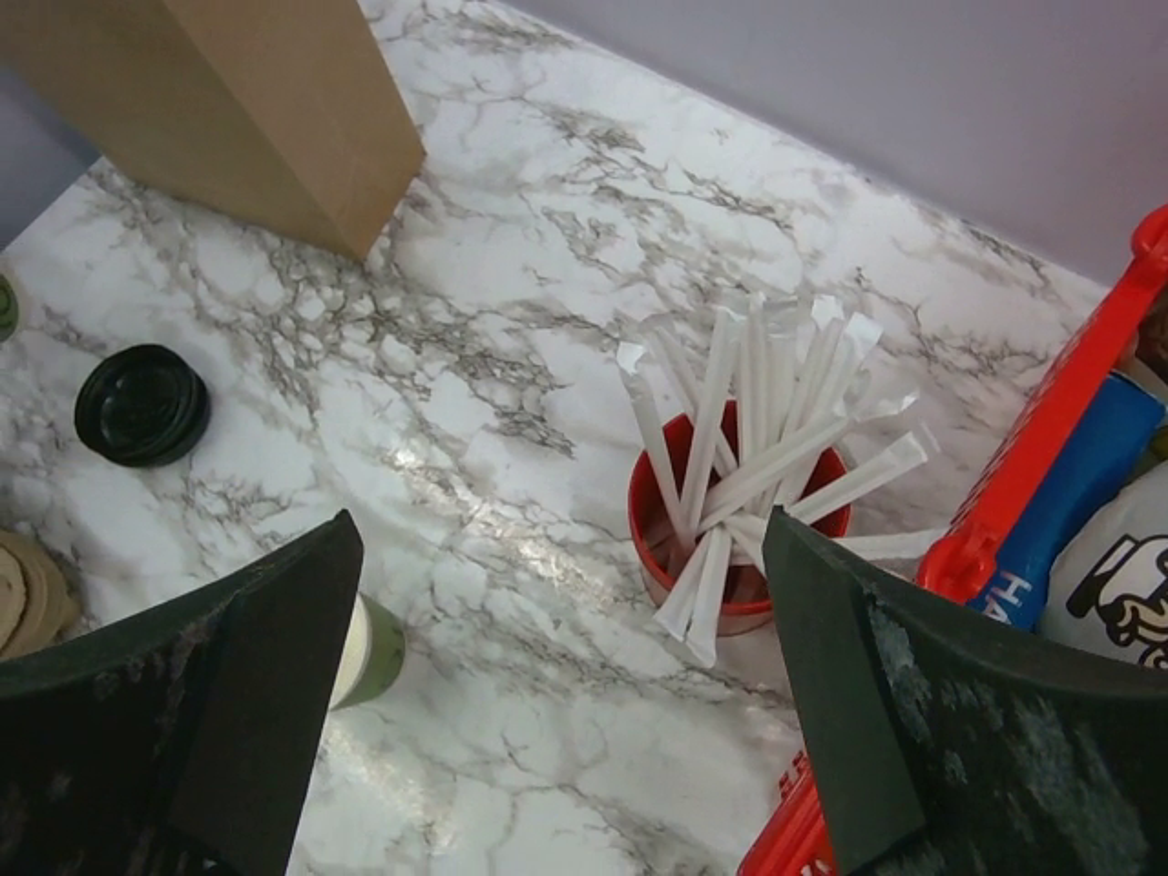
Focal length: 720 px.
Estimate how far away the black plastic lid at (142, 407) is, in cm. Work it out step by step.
True span ≈ 10.0 cm
Edge pixels: (91, 373), (196, 443)
Apparent span = √((196 − 91)² + (443 − 373)²) = 126 px
Depth = focal length × true span ÷ apparent span = 720 × 10.0 ÷ 126 = 57.1 cm
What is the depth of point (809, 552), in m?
0.122
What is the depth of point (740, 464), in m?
0.386
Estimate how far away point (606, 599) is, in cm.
48.7
